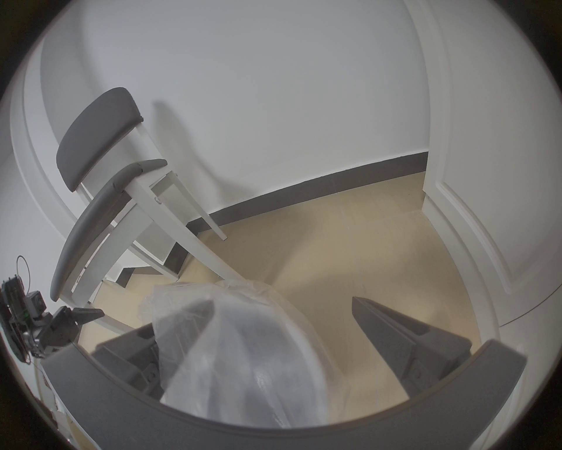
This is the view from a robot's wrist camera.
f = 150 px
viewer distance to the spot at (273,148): 50.5 cm
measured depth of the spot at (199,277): 58.9 cm
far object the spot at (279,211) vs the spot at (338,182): the spot at (279,211)
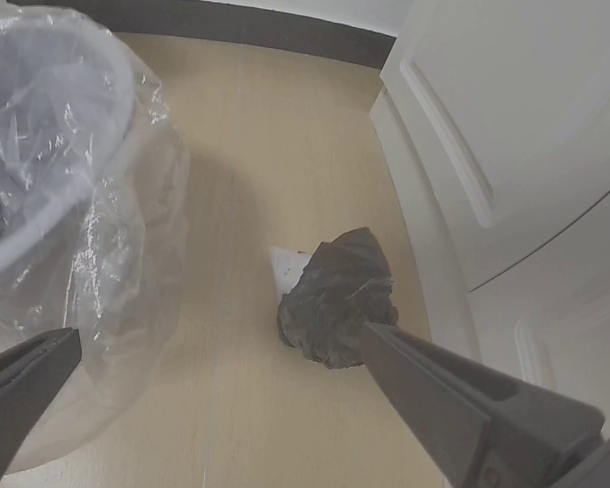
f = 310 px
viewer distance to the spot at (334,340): 22.3 cm
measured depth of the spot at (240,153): 44.0 cm
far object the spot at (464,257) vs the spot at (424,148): the spot at (424,148)
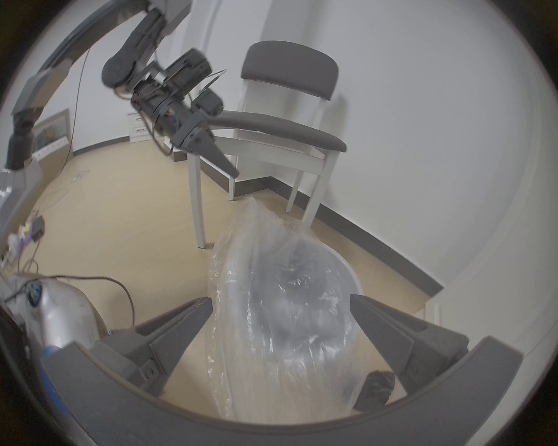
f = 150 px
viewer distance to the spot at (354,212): 71.2 cm
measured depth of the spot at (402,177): 51.1 cm
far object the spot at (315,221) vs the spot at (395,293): the spot at (315,221)
